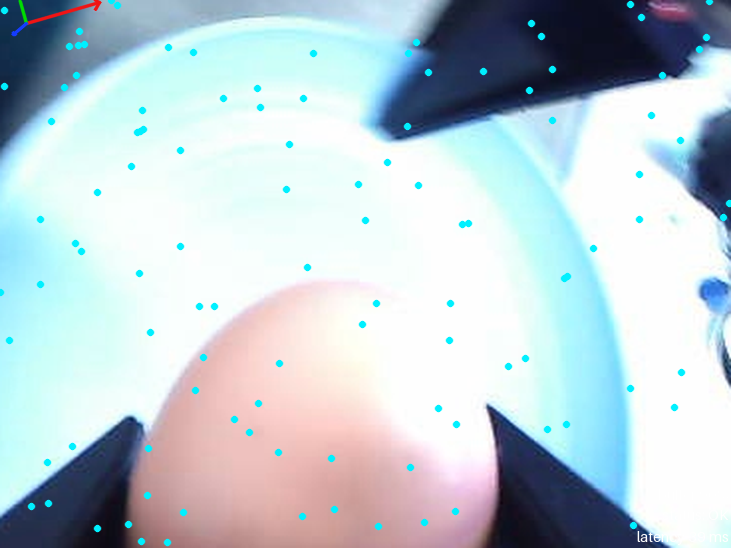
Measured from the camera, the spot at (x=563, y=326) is 28.4 cm away.
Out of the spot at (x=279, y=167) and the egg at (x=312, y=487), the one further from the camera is the spot at (x=279, y=167).
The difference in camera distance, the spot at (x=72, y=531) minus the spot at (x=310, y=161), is -17.1 cm.
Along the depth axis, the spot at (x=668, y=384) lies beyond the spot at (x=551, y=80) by 18.4 cm.
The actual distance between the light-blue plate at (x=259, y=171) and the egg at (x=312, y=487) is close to 17.6 cm.
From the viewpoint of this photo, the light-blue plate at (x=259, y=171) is 25.8 cm away.
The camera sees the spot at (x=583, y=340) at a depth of 28.3 cm.
